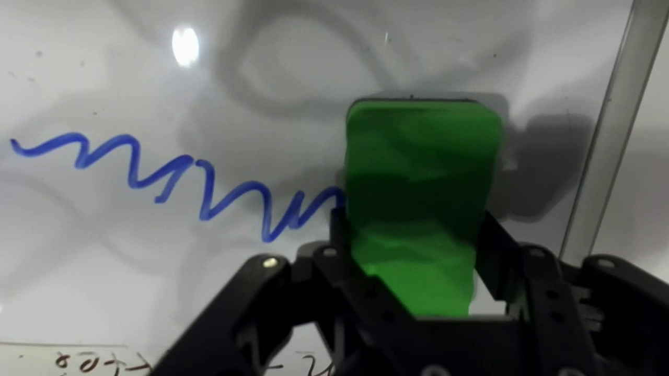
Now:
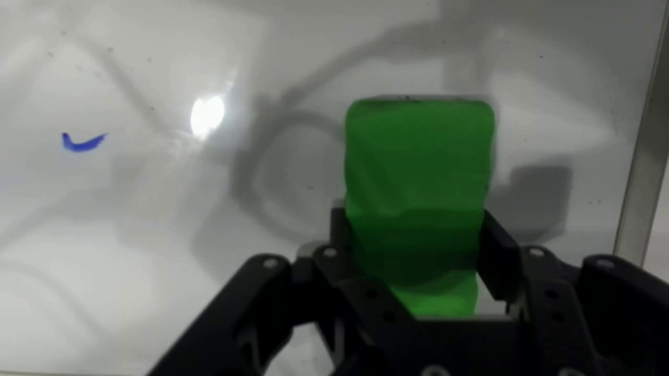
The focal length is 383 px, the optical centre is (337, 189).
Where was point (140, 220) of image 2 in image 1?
[105, 219]
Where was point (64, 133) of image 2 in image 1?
[12, 140]
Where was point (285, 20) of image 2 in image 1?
[223, 18]
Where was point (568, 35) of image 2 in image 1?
[530, 30]
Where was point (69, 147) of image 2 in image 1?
[20, 152]
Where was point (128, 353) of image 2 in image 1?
[115, 330]
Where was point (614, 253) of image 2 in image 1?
[563, 244]
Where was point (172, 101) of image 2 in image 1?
[115, 105]
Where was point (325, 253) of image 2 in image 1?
on the gripper
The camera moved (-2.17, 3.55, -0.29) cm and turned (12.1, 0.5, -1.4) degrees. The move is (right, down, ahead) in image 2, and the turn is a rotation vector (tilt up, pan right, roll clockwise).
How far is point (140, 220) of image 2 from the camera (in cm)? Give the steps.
In image 1: (105, 219)
Lens distortion: small
Without the rotation = (105, 219) rotated by (-12.1, -0.5, 1.4) degrees = (90, 297)
Parallax in y = 297 − 220 = 77 px
Pixels from centre = 297 − 189 = 108 px
Depth = (focal length × move down − pixels from centre × move ahead) ÷ parallax = (383 × 3.55 − 108 × (-0.29)) ÷ 77 = (1359.65 − (-31.32)) ÷ 77 = 1390.97 ÷ 77 = 18.1 cm
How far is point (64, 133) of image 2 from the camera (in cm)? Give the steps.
In image 1: (12, 140)
Lens distortion: small
Without the rotation = (12, 140) rotated by (-12.1, -0.5, 1.4) degrees = (9, 213)
Parallax in y = 213 − 133 = 80 px
Pixels from centre = 213 − 189 = 24 px
Depth = (focal length × move down − pixels from centre × move ahead) ÷ parallax = (383 × 3.55 − 24 × (-0.29)) ÷ 80 = (1359.65 − (-6.96)) ÷ 80 = 1366.61 ÷ 80 = 17.1 cm
